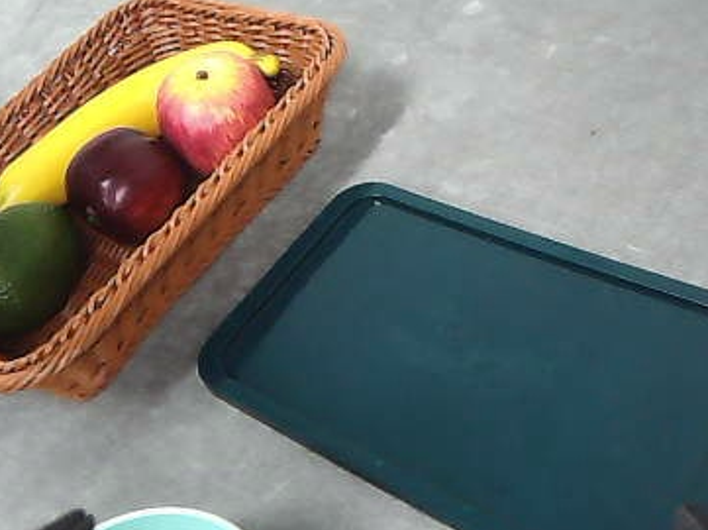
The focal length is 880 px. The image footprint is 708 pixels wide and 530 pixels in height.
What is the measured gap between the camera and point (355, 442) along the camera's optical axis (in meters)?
0.416

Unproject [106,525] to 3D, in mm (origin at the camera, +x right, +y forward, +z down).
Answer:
(-98, 348, 103)

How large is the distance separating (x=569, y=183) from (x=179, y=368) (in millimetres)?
240

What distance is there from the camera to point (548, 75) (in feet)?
1.870

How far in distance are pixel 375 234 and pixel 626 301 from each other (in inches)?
5.78

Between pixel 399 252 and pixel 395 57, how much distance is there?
186 millimetres

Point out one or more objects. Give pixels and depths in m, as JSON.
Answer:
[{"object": "banana", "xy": [104, 120], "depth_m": 0.557}, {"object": "red apple", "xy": [212, 106], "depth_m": 0.509}, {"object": "dark purple fruit", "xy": [130, 181], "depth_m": 0.498}, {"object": "dark teal tray", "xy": [508, 387], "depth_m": 0.416}, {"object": "avocado", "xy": [14, 267], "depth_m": 0.482}]

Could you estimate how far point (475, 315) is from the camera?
1.477ft

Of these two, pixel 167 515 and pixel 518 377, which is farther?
pixel 518 377

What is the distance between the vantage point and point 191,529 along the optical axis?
1.134 ft

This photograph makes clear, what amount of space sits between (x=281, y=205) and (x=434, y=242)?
0.354 ft

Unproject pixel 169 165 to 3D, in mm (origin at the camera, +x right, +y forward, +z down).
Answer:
(-105, 513, -56)

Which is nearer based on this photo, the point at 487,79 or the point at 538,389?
the point at 538,389

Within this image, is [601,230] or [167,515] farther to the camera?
[601,230]

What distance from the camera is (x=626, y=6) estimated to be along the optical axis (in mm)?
597

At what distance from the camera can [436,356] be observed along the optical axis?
1.439ft

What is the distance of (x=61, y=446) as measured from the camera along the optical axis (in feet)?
1.517

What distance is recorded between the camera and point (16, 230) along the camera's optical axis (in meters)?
0.495
